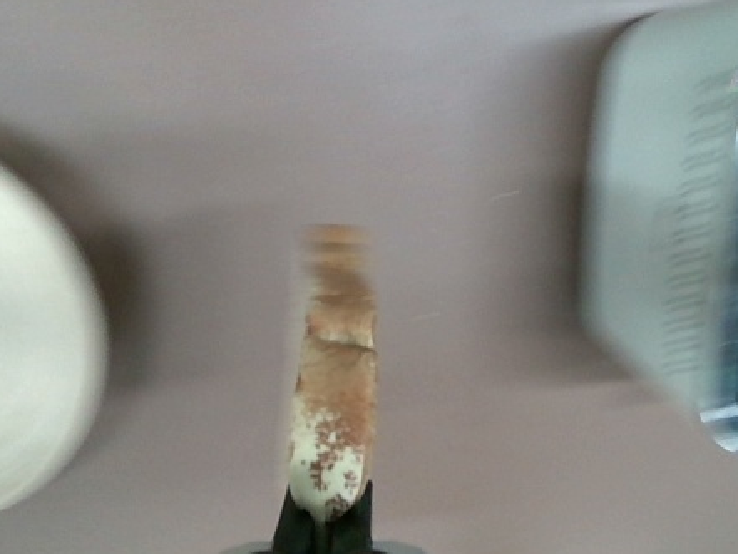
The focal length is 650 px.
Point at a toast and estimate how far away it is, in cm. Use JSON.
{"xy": [333, 375], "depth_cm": 15.9}
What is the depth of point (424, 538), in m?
0.568
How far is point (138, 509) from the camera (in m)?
0.536
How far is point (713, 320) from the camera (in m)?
0.343
